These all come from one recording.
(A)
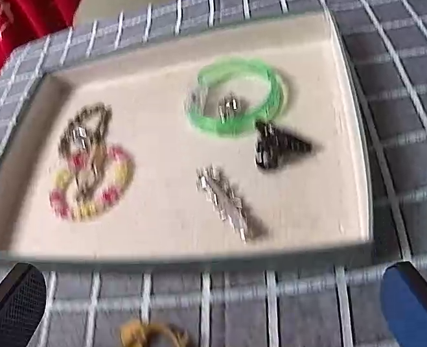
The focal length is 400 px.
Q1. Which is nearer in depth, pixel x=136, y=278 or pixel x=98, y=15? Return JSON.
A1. {"result": "pixel x=136, y=278"}

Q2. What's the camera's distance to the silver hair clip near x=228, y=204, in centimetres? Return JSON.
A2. {"result_cm": 24.9}

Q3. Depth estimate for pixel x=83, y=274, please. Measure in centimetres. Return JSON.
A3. {"result_cm": 25.8}

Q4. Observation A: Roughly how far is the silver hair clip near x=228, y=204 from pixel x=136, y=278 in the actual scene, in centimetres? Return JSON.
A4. {"result_cm": 7.6}

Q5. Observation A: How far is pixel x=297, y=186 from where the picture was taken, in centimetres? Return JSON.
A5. {"result_cm": 24.9}

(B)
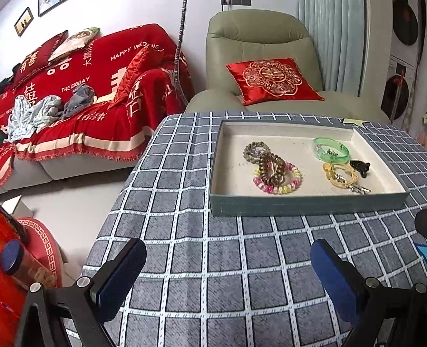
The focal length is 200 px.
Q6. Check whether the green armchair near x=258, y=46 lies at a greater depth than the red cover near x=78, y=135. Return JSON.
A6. {"result": true}

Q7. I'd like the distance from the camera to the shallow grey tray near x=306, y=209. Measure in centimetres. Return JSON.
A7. {"result_cm": 21.2}

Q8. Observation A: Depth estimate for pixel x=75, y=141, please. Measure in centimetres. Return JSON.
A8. {"result_cm": 33.6}

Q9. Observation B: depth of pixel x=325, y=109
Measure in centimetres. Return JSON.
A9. {"result_cm": 74.7}

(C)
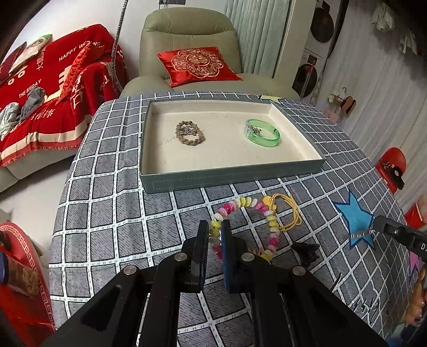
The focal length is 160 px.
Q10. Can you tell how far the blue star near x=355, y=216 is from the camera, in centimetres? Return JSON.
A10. {"result_cm": 21.2}

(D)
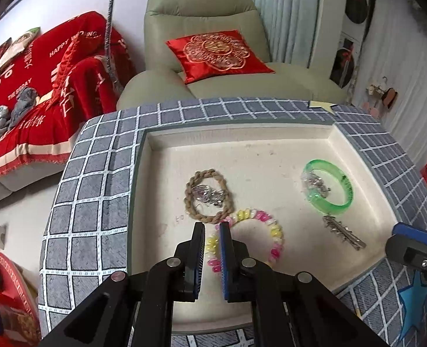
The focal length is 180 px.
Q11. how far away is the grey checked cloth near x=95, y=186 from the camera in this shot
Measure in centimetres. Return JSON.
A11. {"result_cm": 18.8}

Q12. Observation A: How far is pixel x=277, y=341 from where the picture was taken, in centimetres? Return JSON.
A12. {"result_cm": 19.9}

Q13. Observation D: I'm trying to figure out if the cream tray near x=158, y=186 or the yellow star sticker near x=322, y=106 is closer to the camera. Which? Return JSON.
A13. {"result": "cream tray"}

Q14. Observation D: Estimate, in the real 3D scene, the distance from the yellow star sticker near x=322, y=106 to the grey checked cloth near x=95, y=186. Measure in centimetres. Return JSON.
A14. {"result_cm": 47.8}

